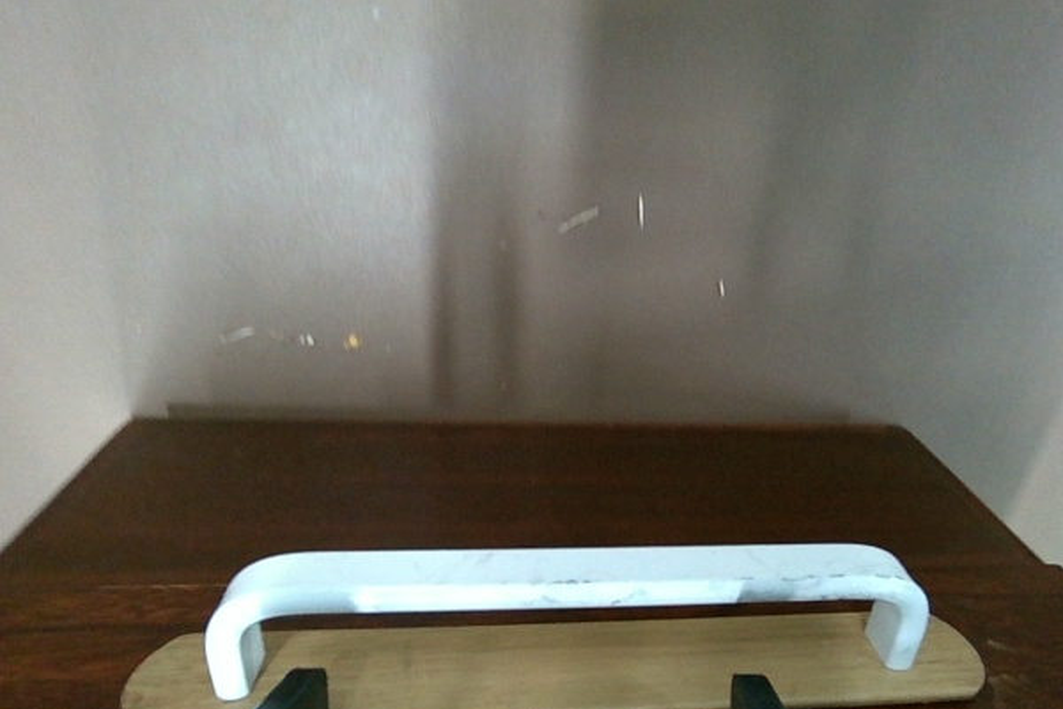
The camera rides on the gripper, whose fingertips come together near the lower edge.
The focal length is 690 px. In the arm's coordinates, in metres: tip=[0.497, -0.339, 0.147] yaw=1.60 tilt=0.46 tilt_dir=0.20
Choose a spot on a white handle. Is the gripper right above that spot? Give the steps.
White handle: pixel (534, 578)
Where the gripper would land: (529, 690)
Offset right in the image ≈ 0.003 m
Offset up in the image ≈ 0.032 m
Image right, in the arm's axes = (cos(yaw), sin(yaw)) = (cos(1.60), sin(1.60)) = (-0.029, 1.000)
Image up, in the arm's axes = (-sin(yaw), cos(yaw)) = (-1.000, -0.029)
Move = offset right · image right + offset up · image up = 0.003 · (-0.029, 1.000) + 0.032 · (-1.000, -0.029) = (-0.032, 0.002) m
Target = tip + move = (0.497, -0.339) + (-0.032, 0.002) = (0.465, -0.337) m
Distance to move = √((-0.032)² + 0.002²) = 0.032 m
Lined up (within 0.02 m)? 0.032 ≥ 0.02, so no
